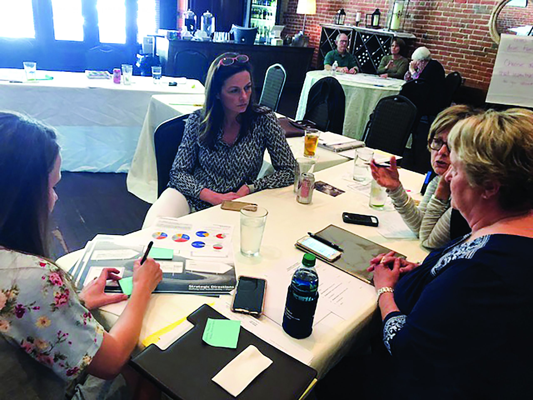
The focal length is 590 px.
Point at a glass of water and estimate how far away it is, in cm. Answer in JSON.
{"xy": [252, 229], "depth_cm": 151.3}
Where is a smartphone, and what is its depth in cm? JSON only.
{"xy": [318, 248], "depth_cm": 159.1}
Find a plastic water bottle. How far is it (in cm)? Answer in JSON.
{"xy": [301, 300], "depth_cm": 123.5}
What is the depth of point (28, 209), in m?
1.153
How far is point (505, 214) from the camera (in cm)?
127.0
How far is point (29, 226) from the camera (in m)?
1.159
